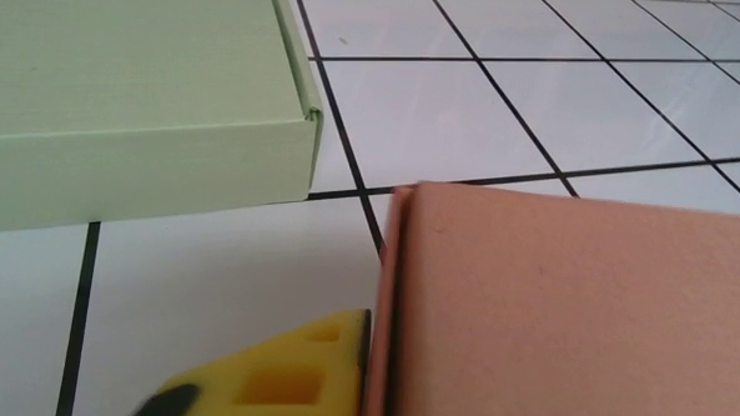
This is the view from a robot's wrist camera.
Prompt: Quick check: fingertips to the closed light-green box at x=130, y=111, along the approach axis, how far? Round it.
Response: about 8 centimetres

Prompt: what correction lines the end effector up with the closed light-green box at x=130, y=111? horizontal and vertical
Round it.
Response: left 8 centimetres, then up 1 centimetre

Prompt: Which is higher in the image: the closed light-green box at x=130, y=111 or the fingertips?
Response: the closed light-green box at x=130, y=111

